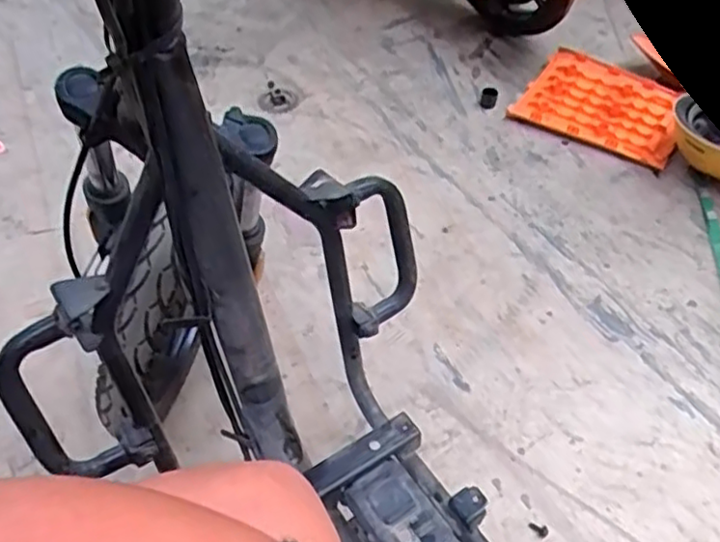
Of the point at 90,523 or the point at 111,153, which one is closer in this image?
the point at 90,523

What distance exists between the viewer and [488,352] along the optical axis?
101.6cm

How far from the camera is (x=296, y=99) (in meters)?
1.440

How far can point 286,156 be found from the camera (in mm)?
1318

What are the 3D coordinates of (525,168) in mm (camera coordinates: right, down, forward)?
(326, -202, 1303)

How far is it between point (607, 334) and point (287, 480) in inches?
32.14

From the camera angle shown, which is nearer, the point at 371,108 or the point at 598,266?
the point at 598,266

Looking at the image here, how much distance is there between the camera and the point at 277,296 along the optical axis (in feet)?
3.456

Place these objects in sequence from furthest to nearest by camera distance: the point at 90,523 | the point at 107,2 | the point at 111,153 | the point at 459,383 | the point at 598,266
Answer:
1. the point at 598,266
2. the point at 459,383
3. the point at 111,153
4. the point at 107,2
5. the point at 90,523

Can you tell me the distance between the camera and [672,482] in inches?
35.09

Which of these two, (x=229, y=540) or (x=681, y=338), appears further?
(x=681, y=338)

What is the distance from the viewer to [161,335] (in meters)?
0.653

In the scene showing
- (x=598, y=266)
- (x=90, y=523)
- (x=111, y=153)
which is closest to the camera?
(x=90, y=523)

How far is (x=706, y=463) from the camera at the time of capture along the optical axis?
2.981ft

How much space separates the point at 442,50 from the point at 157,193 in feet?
4.196

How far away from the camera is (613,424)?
0.947 meters

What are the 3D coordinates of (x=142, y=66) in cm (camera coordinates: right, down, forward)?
(-13.6, -12.8, 41.4)

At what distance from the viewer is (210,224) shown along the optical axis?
1.582 feet

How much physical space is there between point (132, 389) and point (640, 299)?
870 mm

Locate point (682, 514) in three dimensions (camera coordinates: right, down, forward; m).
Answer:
(0.422, 0.318, 0.864)

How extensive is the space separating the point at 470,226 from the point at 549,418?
0.382 metres

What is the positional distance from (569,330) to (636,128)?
56.2 centimetres

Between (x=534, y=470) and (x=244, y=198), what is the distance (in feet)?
1.855
